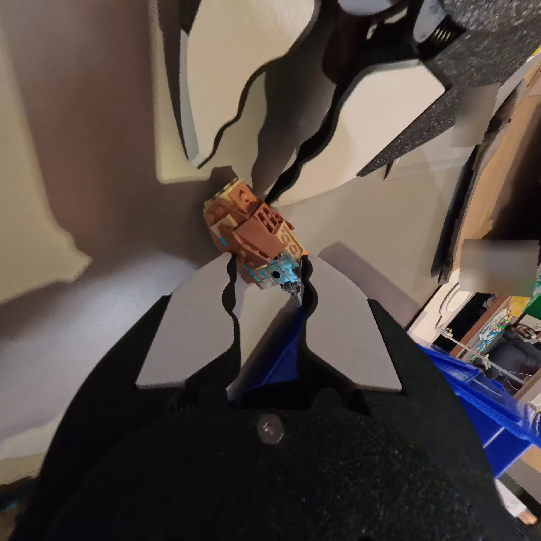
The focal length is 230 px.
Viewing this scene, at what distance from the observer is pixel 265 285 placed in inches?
6.09

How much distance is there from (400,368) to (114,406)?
78 millimetres

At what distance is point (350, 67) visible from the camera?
0.273 feet

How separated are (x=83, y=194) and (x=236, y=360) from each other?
0.113m

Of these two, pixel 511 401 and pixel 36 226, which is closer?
pixel 36 226

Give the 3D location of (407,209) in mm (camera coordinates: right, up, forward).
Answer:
(147, 66, 243)

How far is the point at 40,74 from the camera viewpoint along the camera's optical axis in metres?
0.090

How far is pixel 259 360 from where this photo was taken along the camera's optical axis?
0.242m

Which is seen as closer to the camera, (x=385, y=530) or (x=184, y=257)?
(x=385, y=530)

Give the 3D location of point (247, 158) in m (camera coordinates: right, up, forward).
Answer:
(-0.015, 0.070, 0.142)

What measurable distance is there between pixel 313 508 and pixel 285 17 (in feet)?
0.389

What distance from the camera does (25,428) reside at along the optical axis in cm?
15.4

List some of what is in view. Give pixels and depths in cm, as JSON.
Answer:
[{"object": "cardboard box", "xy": [512, 176], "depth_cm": 31.1}]

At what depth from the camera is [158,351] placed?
70 mm

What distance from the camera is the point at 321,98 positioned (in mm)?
146

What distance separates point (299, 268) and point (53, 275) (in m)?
0.136

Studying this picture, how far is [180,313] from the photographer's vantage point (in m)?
0.084

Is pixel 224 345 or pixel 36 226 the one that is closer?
pixel 224 345
